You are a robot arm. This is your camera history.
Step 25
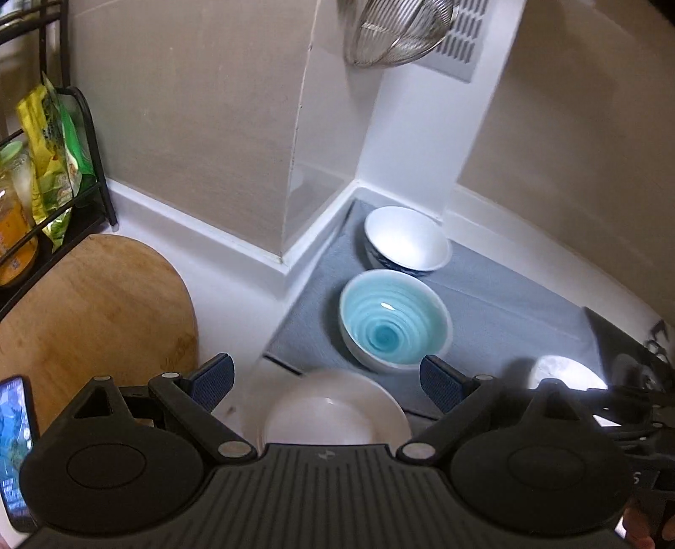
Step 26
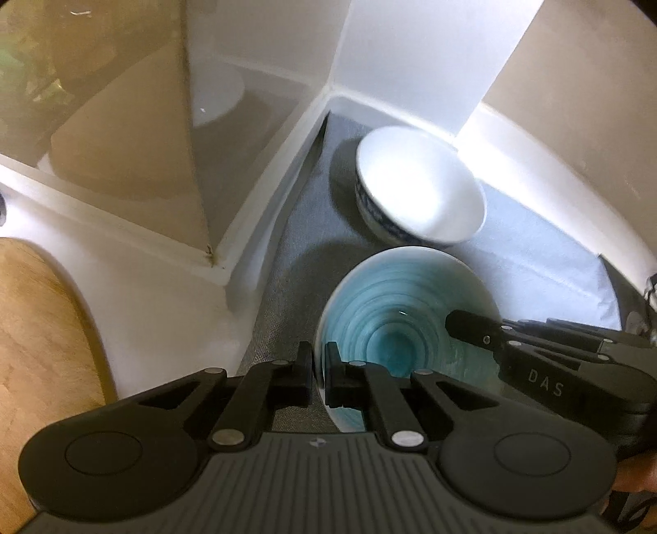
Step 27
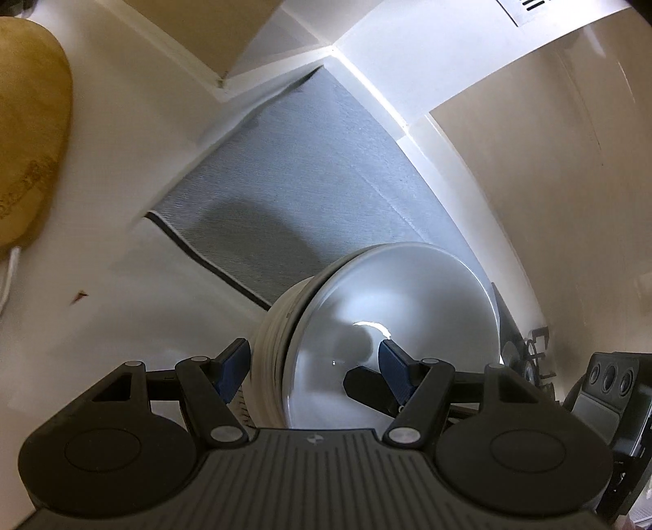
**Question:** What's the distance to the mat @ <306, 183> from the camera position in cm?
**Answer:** The depth is 26.2 cm.

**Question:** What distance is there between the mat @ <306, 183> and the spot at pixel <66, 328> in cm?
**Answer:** About 22.0 cm, straight-line.

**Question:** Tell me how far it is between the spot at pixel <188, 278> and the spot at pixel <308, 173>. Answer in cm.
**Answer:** Estimated: 15.1 cm.

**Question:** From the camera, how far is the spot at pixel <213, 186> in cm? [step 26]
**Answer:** Looks like 12.6 cm.

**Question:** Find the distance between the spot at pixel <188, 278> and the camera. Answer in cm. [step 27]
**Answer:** About 17.4 cm.

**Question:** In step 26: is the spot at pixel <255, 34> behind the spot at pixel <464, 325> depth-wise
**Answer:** No

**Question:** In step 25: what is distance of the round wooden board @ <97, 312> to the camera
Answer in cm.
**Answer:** It's about 28.2 cm away.

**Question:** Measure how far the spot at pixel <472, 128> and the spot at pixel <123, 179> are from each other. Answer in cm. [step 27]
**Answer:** It's about 52.0 cm.

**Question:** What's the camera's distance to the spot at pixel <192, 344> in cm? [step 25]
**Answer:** Its depth is about 28.8 cm.

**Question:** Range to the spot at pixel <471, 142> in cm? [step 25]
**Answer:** It's roughly 36.4 cm from the lens.

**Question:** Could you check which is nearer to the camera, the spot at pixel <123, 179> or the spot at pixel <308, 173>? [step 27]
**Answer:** The closer one is the spot at pixel <123, 179>.

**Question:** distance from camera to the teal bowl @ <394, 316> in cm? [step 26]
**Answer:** I'd say 18.8 cm.

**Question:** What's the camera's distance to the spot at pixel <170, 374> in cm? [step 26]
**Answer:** That's 17.7 cm.

